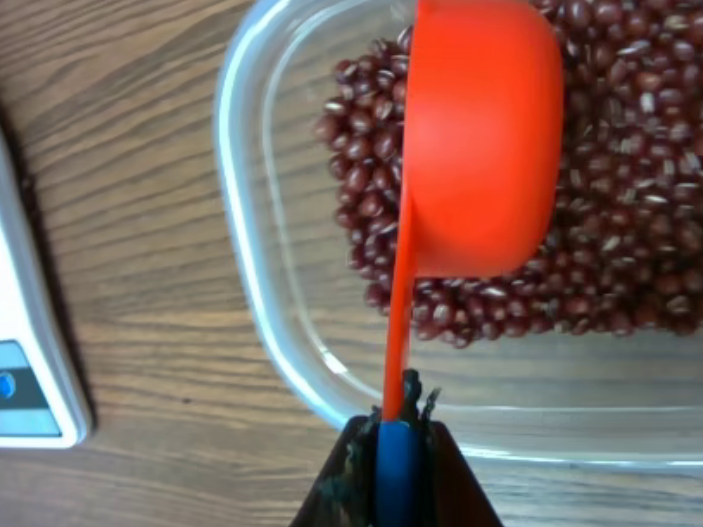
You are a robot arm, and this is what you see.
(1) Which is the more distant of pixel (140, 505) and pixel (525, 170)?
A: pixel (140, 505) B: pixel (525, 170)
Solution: A: pixel (140, 505)
